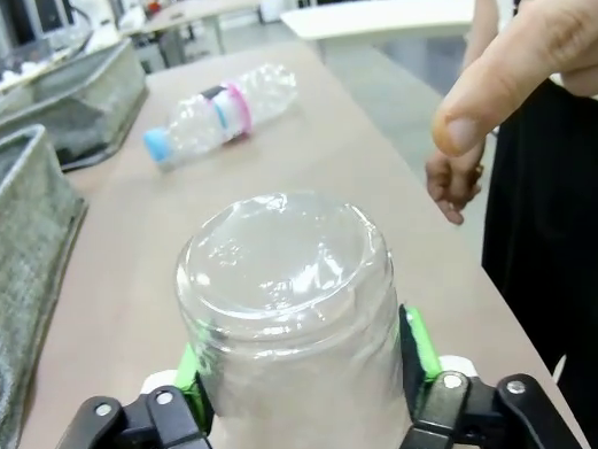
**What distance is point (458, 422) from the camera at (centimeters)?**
Roughly 8.5 centimeters from the viewpoint.

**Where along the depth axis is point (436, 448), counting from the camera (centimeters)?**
It's roughly 7.6 centimeters from the lens.

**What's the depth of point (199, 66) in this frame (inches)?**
The camera is 28.0 inches from point (199, 66).

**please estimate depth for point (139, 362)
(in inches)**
Depth: 8.4 inches.

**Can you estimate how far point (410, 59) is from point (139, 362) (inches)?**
141.7 inches

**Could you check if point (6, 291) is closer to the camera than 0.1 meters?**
no

